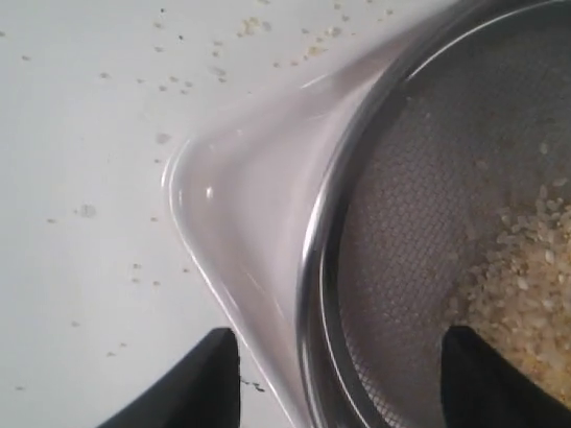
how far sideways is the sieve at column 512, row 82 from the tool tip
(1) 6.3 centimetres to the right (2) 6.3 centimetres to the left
1
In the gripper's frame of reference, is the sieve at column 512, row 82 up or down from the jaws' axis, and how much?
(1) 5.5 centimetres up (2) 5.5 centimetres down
1
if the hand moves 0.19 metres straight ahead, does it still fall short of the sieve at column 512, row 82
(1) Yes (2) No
2
